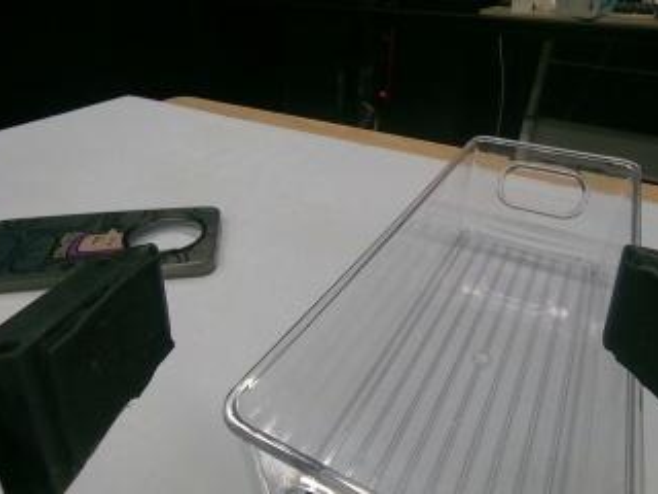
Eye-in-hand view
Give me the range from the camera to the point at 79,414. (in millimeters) 62 millimeters.
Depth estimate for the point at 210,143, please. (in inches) 19.9 inches.
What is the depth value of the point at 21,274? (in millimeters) 278 millimeters.
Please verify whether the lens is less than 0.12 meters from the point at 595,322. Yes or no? No.
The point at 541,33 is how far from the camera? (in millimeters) 989 millimeters.
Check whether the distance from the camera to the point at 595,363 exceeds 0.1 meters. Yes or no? Yes.
